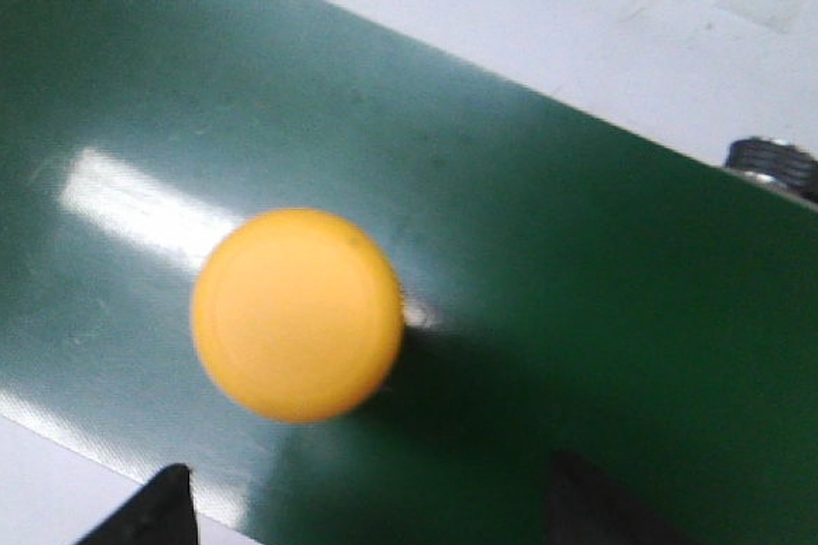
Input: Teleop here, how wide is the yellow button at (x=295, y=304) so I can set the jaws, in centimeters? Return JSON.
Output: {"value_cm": 3.4}
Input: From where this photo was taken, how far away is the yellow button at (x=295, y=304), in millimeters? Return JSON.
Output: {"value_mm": 109}
